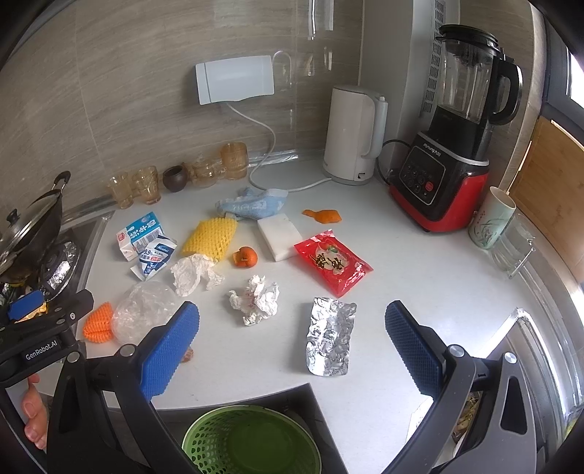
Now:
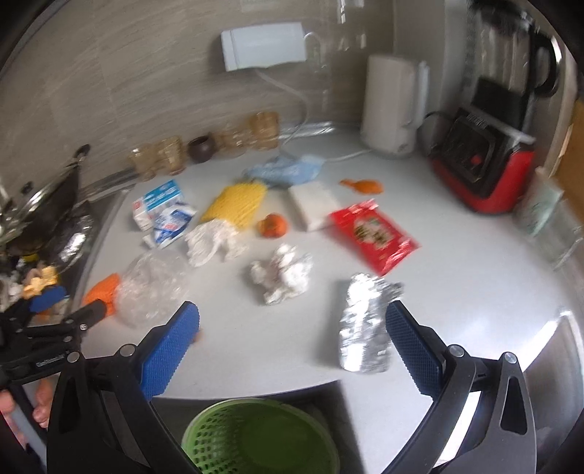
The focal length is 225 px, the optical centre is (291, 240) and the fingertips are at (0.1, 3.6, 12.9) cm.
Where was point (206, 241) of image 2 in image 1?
[189, 273]
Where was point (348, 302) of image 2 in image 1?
[312, 320]
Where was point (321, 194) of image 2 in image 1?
[286, 226]
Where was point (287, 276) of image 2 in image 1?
[260, 303]
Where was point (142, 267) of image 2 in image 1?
[135, 298]
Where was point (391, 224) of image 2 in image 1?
[347, 252]
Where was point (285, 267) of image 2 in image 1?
[259, 295]
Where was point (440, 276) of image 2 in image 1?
[391, 294]
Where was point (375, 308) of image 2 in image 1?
[333, 325]
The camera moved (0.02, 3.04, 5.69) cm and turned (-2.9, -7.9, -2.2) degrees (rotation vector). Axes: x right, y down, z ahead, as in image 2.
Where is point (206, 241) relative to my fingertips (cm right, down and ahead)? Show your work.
Same point in image 1: (189, 273)
Lens distortion: too large to triangulate
Estimated depth ≈ 30.4 cm
Right of the camera ≈ -12.1 cm
Down from the camera ≈ 0.2 cm
Offset = (right, down, depth) - fingertips = (-12.1, 0.2, 30.4) - (0.1, 3.6, 12.9) = (-12.2, -3.4, 17.5) cm
Would closing now pinch that exact spot? no
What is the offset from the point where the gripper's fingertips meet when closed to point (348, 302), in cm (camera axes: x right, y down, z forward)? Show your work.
Same point in image 1: (312, 320)
Lens distortion: small
Corrected for the turn = (312, 320) rotated by (2.9, 7.9, 2.2) degrees = (340, 310)
Disparity in x = 340 - 348 = -8 px, too small to triangulate
Estimated depth ≈ 24.8 cm
Right of the camera ≈ 6.5 cm
Down from the camera ≈ 7.2 cm
Offset = (right, down, depth) - fingertips = (6.5, 7.2, 24.8) - (0.1, 3.6, 12.9) = (6.4, 3.6, 11.9) cm
Would closing now pinch that exact spot? no
